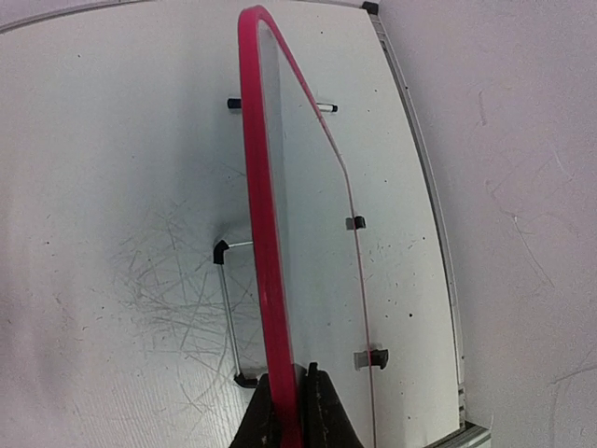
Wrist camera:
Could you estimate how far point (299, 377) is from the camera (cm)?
Roughly 8.0 cm.

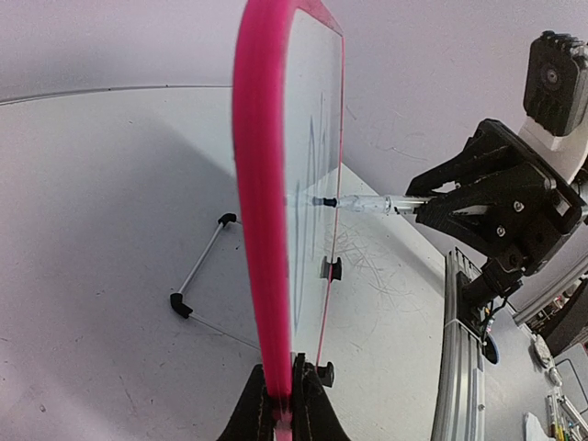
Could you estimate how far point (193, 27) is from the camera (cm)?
Roughly 53.4 cm.

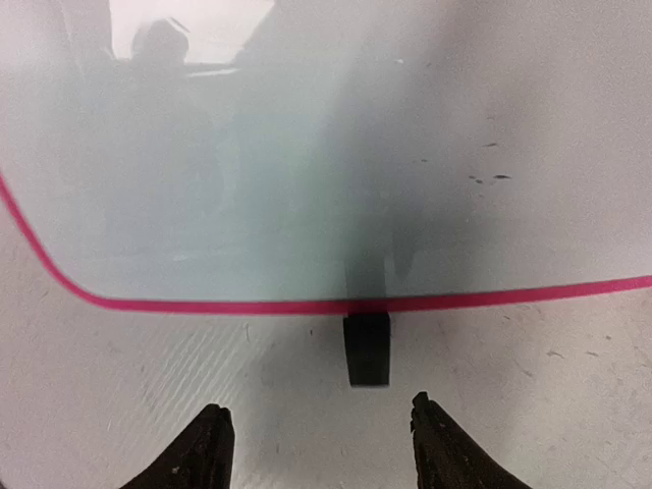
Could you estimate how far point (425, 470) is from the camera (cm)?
Roughly 8.3 cm.

